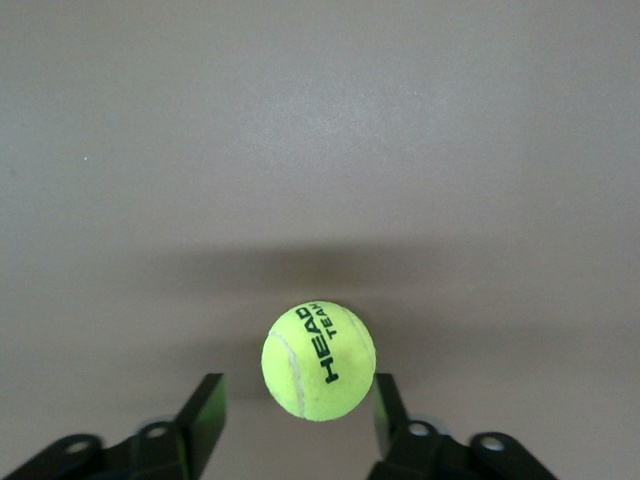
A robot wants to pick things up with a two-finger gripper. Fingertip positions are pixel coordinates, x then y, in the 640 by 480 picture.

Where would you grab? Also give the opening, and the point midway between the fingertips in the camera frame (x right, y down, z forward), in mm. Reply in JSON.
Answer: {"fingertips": [[246, 352], [391, 354]], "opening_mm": 84, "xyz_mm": [-2, 63, 225]}

